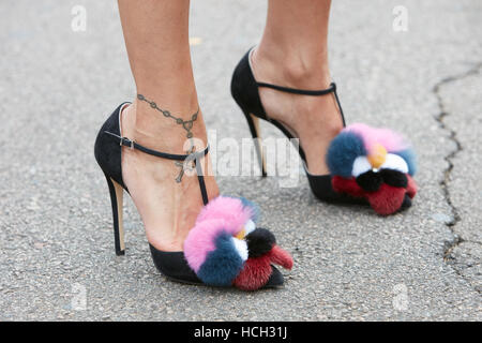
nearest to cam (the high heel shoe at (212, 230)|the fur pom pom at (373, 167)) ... The high heel shoe.
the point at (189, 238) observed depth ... 100.1 centimeters.
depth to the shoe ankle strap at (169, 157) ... 101.9 centimeters.
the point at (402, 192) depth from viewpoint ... 115.0 centimeters.
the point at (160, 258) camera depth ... 101.5 centimeters.
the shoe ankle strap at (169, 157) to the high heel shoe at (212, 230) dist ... 9.1 centimeters.
